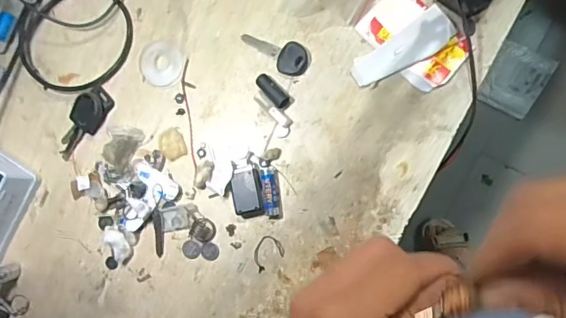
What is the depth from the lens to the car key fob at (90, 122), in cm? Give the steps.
Edges: (103, 88), (61, 157)
Actual size parallel to the image plane ≈ 8.8 cm
Apparent size = √((103 - 61)² + (157 - 88)²) = 81 px
Focal length ≈ 460 px
Distance = focal length × actual size / apparent size = 460 × 8.8 / 81 = 50.0 cm
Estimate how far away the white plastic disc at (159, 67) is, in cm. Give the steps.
Edges: (162, 41), (162, 87)
Actual size parallel to the image plane ≈ 5.1 cm
Apparent size = 87 - 41 = 46 px
Distance = focal length × actual size / apparent size = 460 × 5.1 / 46 = 51.0 cm
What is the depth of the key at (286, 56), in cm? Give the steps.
Edges: (242, 41), (308, 51)
Actual size parallel to the image plane ≈ 6.9 cm
Apparent size = √((308 - 242)² + (51 - 41)²) = 67 px
Distance = focal length × actual size / apparent size = 460 × 6.9 / 67 = 47.4 cm
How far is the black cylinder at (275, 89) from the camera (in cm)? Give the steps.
Edges: (258, 75), (288, 107)
Actual size parallel to the image plane ≈ 4.4 cm
Apparent size = √((288 - 258)² + (107 - 75)²) = 44 px
Distance = focal length × actual size / apparent size = 460 × 4.4 / 44 = 46.0 cm
